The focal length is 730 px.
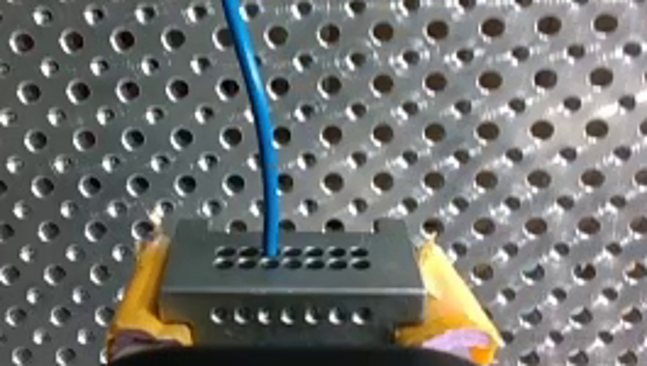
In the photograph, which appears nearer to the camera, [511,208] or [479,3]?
[479,3]

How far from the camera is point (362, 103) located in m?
0.289

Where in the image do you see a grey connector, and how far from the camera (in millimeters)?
(294,274), 125 millimeters

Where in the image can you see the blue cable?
(242, 59)

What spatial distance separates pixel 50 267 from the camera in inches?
12.27

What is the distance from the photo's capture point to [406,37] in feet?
0.910

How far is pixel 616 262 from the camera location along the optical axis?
30.4 cm

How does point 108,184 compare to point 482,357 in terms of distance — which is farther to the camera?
point 108,184

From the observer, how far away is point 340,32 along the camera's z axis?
0.277 m

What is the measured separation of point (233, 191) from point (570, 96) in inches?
5.36

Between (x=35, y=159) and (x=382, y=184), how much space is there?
142 mm

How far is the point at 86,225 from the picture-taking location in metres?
0.305

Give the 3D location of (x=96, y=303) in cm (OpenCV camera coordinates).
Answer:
(-9.9, 5.3, 31.6)

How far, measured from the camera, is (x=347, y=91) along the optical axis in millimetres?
284

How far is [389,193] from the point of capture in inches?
11.69

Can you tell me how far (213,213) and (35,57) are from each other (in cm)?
9.4

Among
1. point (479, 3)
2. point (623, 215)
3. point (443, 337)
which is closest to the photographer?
point (443, 337)

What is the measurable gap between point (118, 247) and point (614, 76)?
0.208 metres

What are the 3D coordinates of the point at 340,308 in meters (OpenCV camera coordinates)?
(0.003, 0.021, 0.122)
